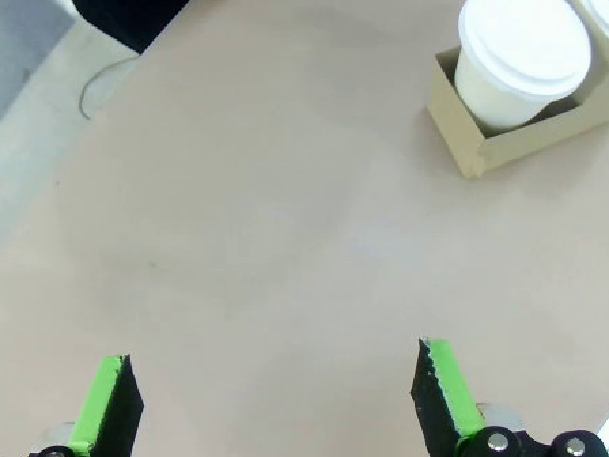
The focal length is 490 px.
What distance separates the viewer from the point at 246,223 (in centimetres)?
46.0

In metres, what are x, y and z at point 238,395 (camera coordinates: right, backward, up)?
(-0.059, -0.429, -0.152)

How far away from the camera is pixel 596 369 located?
382 mm

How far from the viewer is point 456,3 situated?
0.47 metres

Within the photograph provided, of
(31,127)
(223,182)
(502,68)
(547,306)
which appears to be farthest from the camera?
(31,127)

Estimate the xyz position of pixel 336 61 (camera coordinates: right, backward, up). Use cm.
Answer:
(3.4, -47.9, 16.8)

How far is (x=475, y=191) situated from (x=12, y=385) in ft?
1.73

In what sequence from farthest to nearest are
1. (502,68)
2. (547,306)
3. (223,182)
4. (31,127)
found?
1. (31,127)
2. (223,182)
3. (547,306)
4. (502,68)

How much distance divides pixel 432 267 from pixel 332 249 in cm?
9.2

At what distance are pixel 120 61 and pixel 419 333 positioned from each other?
1.62m

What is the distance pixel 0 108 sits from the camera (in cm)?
169.6

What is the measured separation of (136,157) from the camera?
19.43 inches

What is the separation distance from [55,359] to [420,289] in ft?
1.24

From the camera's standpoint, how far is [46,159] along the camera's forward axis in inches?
63.81

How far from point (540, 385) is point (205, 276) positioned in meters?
0.33

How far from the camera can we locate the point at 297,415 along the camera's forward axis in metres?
0.42

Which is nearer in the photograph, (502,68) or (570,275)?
(502,68)

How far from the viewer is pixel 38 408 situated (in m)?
0.46

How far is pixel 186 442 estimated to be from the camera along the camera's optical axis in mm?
427

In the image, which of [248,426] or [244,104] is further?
[244,104]

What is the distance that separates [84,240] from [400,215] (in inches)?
12.68

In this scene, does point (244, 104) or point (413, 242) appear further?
point (244, 104)

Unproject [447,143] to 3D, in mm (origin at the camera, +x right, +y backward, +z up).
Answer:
(134, -443, 79)
